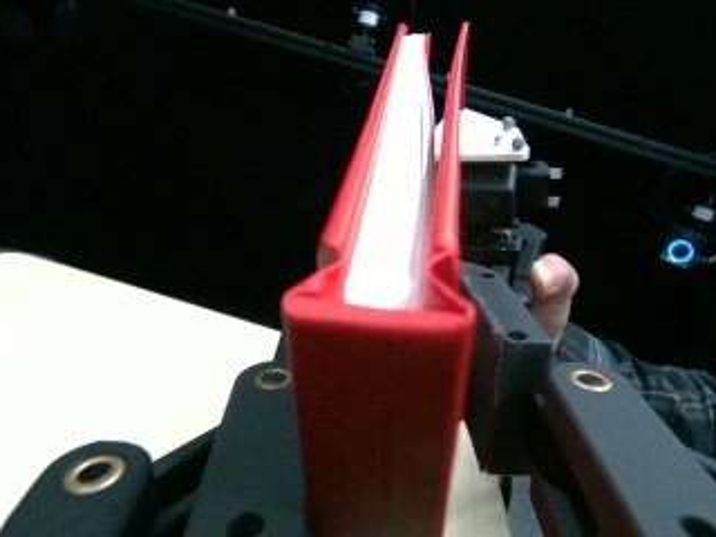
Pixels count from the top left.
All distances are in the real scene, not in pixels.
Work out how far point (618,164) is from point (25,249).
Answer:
1759mm
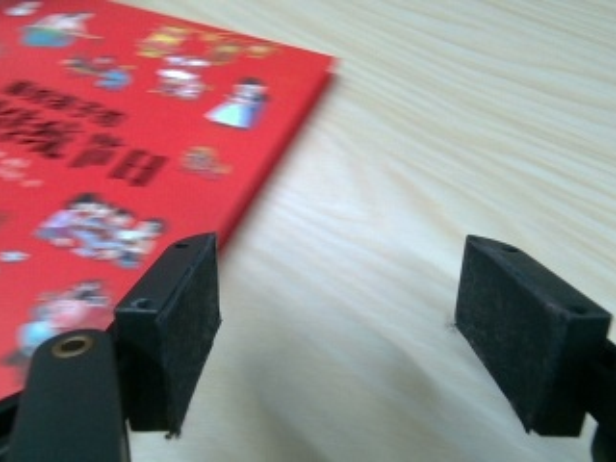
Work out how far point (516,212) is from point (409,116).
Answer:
60mm
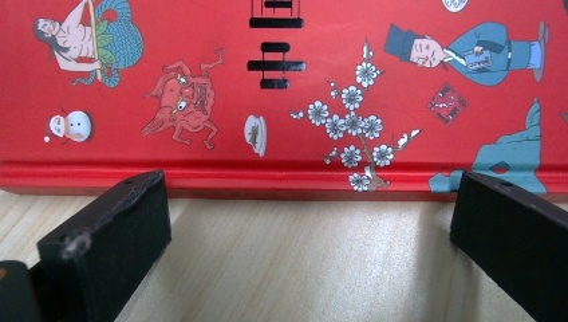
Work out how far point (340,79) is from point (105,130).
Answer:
72mm
